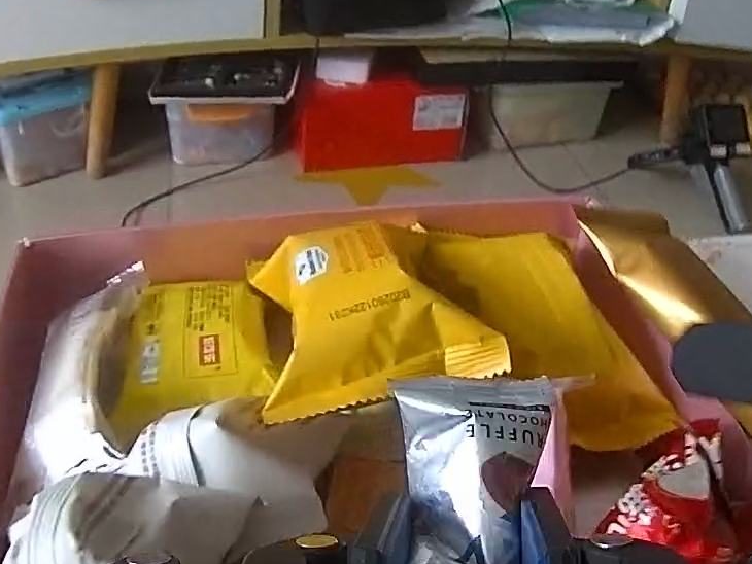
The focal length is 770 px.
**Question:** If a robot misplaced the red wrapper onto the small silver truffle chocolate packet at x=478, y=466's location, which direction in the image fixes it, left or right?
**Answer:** Right

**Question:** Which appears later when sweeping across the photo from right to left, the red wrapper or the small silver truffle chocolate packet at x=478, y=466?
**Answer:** The small silver truffle chocolate packet

